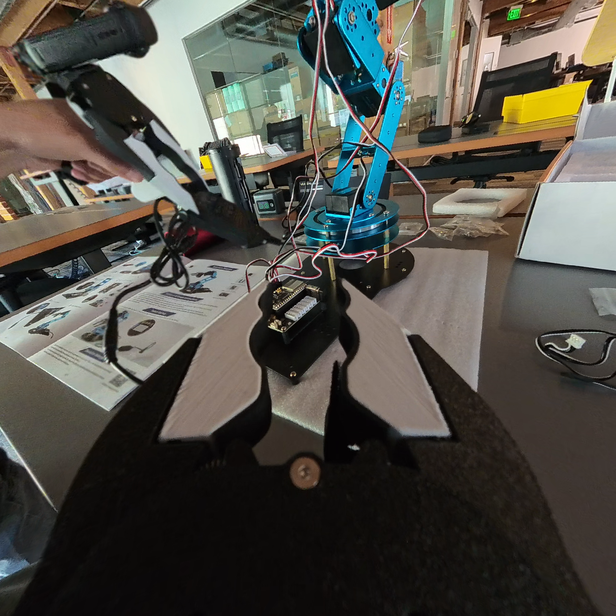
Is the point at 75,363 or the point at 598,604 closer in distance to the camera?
the point at 598,604

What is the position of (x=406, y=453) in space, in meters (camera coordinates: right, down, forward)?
(0.023, 0.034, 0.060)

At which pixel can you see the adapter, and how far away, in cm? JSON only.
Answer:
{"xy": [175, 241], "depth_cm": 31.9}

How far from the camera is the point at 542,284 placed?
0.272 m

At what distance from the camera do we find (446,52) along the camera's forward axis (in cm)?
416.8

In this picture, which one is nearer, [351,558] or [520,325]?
[351,558]

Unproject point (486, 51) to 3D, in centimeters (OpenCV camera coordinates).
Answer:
(323.8, -466.6, 469.6)

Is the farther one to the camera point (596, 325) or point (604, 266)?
point (604, 266)

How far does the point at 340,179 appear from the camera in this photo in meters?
0.331

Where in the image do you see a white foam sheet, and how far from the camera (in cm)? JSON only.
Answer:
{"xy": [443, 300], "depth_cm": 27.6}

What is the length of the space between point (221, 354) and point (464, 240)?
0.418m

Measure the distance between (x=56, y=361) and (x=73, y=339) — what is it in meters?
0.043

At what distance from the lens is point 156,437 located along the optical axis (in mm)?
62

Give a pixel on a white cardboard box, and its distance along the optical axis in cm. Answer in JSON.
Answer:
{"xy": [566, 216], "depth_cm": 26.9}

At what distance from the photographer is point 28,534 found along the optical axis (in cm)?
52.0

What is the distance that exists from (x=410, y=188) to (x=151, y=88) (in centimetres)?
524.4

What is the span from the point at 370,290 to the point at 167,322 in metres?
0.268

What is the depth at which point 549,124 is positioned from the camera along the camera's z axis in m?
0.937

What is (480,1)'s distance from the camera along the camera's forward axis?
4.779 meters

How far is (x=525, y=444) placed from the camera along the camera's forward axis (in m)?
0.155

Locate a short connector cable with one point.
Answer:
(573, 346)
